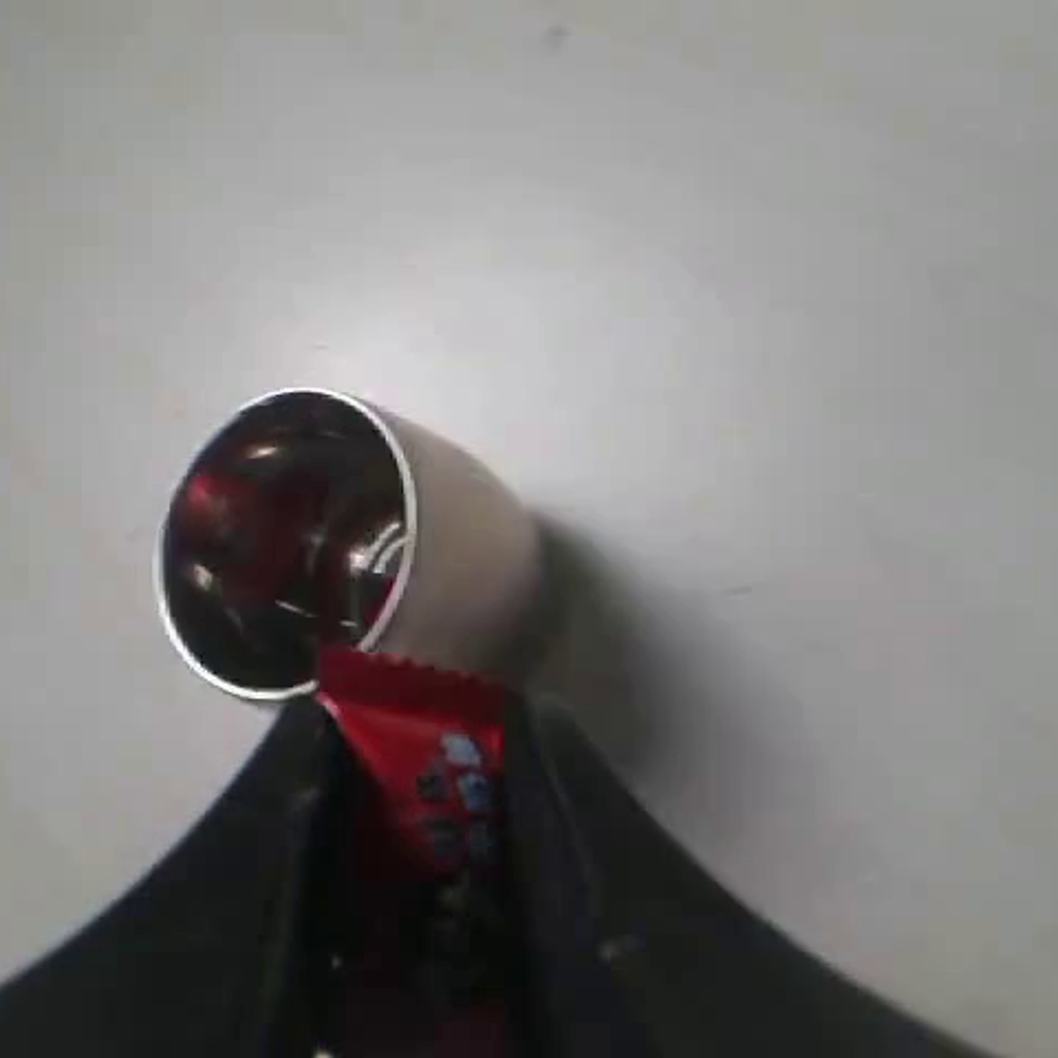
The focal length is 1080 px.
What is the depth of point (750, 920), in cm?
7.6
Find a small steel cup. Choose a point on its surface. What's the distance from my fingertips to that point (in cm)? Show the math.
Where the fingertips would meet: pixel (426, 770), depth ≈ 12.0 cm
Small steel cup: pixel (325, 523), depth ≈ 27.0 cm
Forward = object depth − fingertip depth = 27.0 − 12.0 = 15.0 cm
Right of the fingertips ≈ -2.6 cm
Down from the fingertips ≈ -2.2 cm
Straight-line distance = √(forward² + right² + down²) = √(15.0² + (-2.6)² + (-2.2)²) = 15.4 cm
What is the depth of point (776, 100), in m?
0.288
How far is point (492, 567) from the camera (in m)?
0.234
